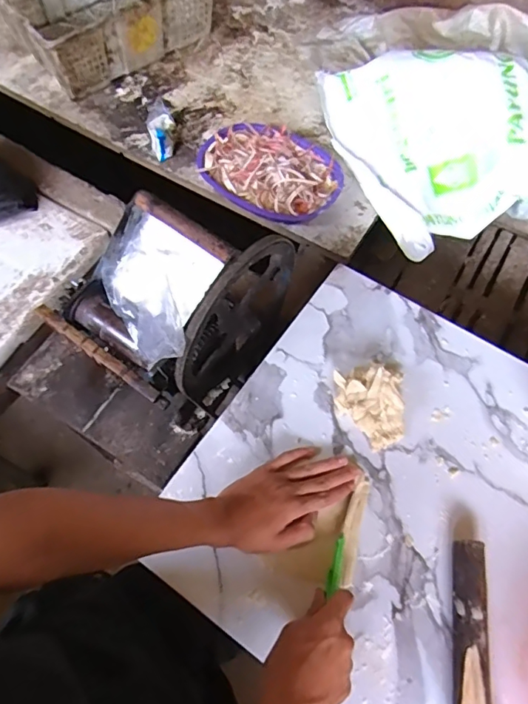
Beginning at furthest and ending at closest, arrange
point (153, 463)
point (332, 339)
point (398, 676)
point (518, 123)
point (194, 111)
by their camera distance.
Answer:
point (194, 111)
point (518, 123)
point (153, 463)
point (332, 339)
point (398, 676)

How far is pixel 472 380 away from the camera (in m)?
0.679

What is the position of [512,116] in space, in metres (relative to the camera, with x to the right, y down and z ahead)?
(0.465, -0.441, 0.939)

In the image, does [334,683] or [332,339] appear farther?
[332,339]

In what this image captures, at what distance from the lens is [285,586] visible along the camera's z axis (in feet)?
1.819

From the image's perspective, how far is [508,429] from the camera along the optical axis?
649 millimetres

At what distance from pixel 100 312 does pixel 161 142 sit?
56.4cm

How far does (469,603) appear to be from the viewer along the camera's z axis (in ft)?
1.728

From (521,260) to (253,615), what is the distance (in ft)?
3.534

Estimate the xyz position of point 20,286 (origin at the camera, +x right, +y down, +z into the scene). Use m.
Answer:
(-0.493, -0.132, 1.014)

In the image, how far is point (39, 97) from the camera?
4.105 feet

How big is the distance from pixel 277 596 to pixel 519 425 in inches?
14.71

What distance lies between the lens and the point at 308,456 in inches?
24.49

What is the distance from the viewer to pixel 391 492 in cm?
61.1

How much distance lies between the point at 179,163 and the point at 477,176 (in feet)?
2.103

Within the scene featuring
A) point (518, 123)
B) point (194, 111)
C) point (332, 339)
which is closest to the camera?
point (332, 339)

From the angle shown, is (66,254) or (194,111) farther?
(194,111)

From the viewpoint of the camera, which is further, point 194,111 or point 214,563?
point 194,111

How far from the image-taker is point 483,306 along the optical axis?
1.179 m

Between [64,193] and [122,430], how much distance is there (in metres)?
0.587

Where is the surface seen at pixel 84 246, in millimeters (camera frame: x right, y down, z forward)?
(-377, -222, 1054)

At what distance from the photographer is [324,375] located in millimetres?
682

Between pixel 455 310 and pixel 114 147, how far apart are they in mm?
882
